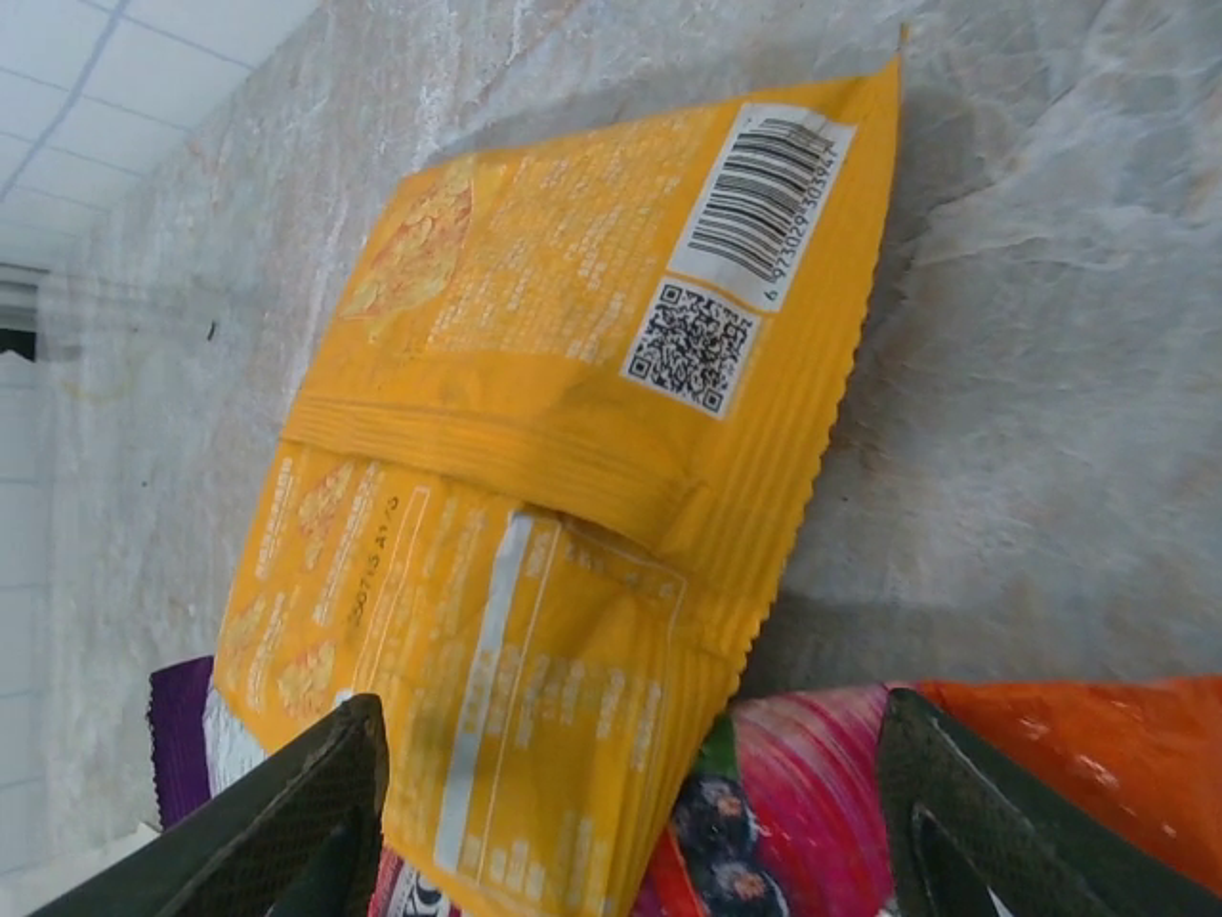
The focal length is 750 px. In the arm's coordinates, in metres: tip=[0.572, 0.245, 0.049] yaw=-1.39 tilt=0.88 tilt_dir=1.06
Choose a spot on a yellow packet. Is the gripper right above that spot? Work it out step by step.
Yellow packet: pixel (554, 440)
Going straight down, the gripper lands at: (634, 732)
Error right in the picture ≈ -0.009 m
Error up in the picture ≈ 0.037 m
Picture right, in the arm's axes = (cos(yaw), sin(yaw)) = (cos(-1.39), sin(-1.39)) = (0.180, -0.984)
Picture up, in the arm's axes = (-sin(yaw), cos(yaw)) = (0.984, 0.180)
Move = error right × picture right + error up × picture up = -0.009 × (0.180, -0.984) + 0.037 × (0.984, 0.180) = (0.035, 0.016) m
Goal = tip + move = (0.572, 0.245) + (0.035, 0.016) = (0.607, 0.261) m
Length of the move = √(0.035² + 0.016²) = 0.038 m
Lined up (within 0.02 m)? 0.038 ≥ 0.02, so no
